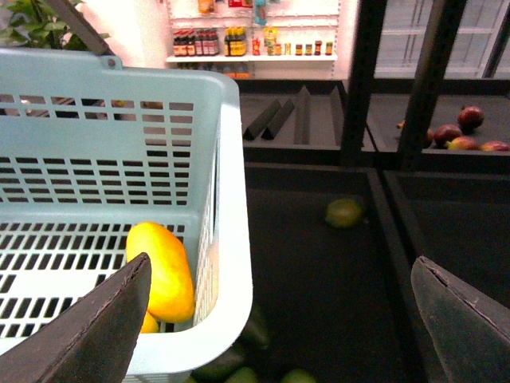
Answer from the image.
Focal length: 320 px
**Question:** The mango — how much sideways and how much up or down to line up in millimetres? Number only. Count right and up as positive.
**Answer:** (-97, -142)

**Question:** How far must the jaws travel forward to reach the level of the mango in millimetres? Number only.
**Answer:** 145

